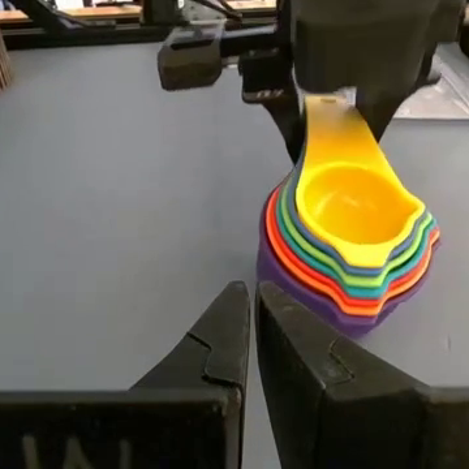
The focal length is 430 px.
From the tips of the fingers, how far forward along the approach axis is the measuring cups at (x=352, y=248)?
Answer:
Looks like 7.4 cm.
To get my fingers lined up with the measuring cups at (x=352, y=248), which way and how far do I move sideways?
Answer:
Probably 4.5 cm to the right.
